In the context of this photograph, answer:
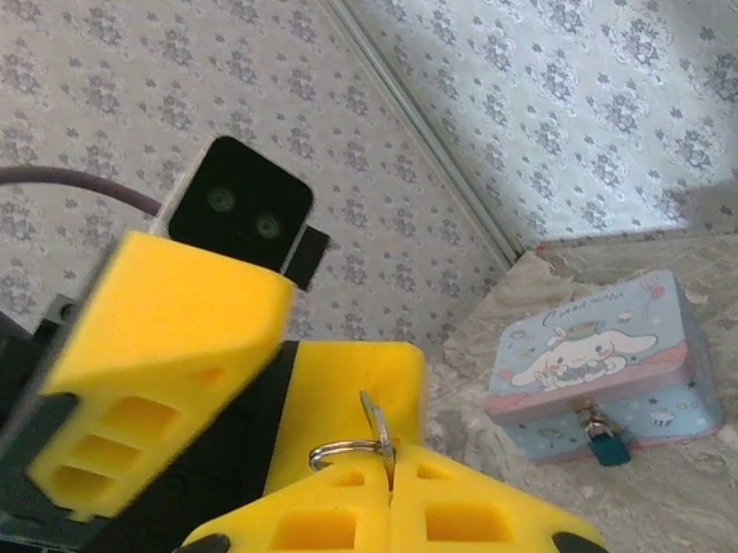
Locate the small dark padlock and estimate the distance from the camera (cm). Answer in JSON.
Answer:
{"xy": [610, 446], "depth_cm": 41.3}

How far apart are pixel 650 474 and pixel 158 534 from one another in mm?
388

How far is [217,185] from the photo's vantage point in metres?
0.153

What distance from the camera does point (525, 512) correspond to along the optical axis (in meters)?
0.068

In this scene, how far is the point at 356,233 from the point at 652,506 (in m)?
0.532

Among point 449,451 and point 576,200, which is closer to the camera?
point 449,451

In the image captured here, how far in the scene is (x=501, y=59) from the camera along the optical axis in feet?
2.142

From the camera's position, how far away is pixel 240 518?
69mm

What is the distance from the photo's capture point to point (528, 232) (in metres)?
0.851

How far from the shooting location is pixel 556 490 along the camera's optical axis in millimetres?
438

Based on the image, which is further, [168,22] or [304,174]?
[304,174]

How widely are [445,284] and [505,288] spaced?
107mm

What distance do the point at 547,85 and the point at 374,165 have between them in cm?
28.1

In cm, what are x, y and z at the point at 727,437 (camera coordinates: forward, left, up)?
(37.6, -26.7, -12.0)

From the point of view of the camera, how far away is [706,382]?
1.273ft

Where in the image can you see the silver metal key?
(375, 419)

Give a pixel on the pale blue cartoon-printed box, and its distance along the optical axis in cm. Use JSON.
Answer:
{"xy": [598, 346], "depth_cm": 43.3}

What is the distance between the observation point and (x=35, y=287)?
1.959 feet

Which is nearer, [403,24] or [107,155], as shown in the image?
[107,155]

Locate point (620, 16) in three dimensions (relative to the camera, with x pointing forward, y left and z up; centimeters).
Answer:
(50.7, -25.0, 25.8)
